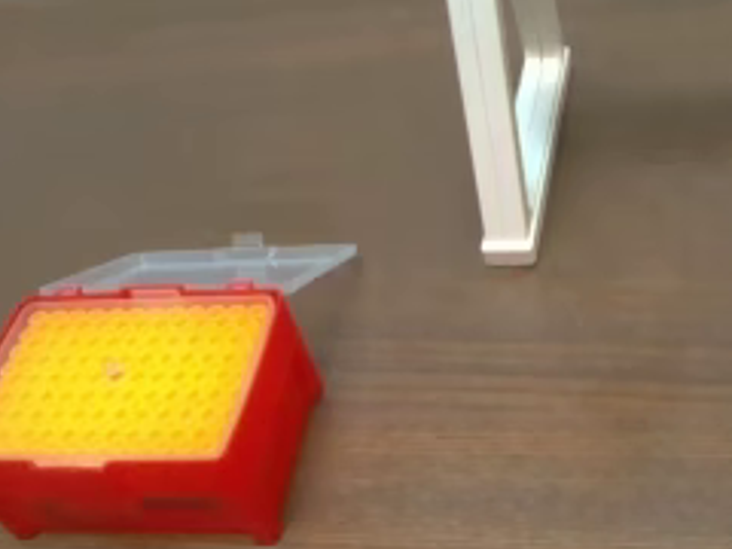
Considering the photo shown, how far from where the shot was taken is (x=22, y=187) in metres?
0.64

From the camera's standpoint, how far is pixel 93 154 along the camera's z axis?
64.9 centimetres

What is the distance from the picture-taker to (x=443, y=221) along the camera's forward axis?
518 millimetres

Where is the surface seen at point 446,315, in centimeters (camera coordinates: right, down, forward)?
(4.0, 1.9, 47.1)

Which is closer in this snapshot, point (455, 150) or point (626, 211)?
point (626, 211)

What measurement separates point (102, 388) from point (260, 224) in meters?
0.17

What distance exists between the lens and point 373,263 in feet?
1.67

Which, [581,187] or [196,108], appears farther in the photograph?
[196,108]

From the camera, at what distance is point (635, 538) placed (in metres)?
0.36

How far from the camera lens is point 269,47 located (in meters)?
0.69

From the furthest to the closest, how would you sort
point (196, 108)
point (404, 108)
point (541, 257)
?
point (196, 108)
point (404, 108)
point (541, 257)

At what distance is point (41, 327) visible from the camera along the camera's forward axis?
17.70 inches

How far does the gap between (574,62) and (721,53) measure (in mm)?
86

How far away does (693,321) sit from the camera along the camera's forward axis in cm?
42.8

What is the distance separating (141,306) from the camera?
0.44 m

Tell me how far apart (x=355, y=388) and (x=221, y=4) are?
39.4cm

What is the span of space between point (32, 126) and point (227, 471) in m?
0.39

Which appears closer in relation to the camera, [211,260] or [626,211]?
[626,211]

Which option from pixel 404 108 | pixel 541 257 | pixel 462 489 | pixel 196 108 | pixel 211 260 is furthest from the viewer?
pixel 196 108

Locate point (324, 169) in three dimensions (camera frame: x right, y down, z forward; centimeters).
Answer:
(-2.0, -5.9, 57.7)

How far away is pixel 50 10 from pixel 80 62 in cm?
9.7

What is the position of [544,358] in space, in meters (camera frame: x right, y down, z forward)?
(0.080, 0.037, 0.436)

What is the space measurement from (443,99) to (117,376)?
27.2cm
